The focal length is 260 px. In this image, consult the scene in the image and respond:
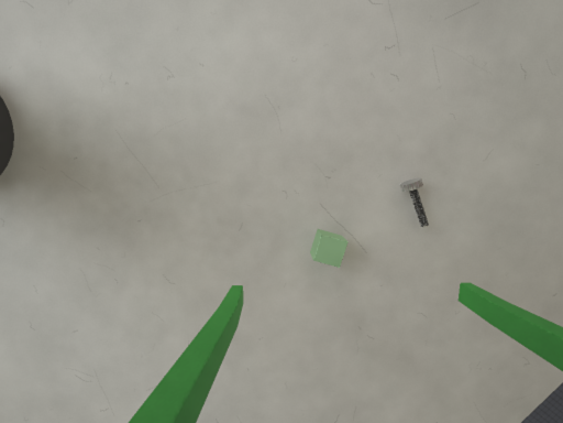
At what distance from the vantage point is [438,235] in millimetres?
198

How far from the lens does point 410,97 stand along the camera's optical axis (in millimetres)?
183

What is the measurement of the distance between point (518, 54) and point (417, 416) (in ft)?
0.95

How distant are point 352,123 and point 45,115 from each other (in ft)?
0.71

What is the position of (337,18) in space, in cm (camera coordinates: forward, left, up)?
(17.4, -3.8, 13.0)

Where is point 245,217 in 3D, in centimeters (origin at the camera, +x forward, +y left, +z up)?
(19.4, 2.7, -0.5)

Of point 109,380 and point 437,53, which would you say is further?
point 109,380

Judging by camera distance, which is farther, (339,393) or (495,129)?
(339,393)

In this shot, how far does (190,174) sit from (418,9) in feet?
0.63

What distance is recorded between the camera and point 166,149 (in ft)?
0.61

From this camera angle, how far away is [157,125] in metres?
0.18

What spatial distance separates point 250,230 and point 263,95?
97 millimetres

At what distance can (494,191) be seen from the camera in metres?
0.19

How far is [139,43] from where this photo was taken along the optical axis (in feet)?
0.57

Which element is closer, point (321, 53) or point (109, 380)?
point (321, 53)

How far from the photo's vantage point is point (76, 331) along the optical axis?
0.20 m

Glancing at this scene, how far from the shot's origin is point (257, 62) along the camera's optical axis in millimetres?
178
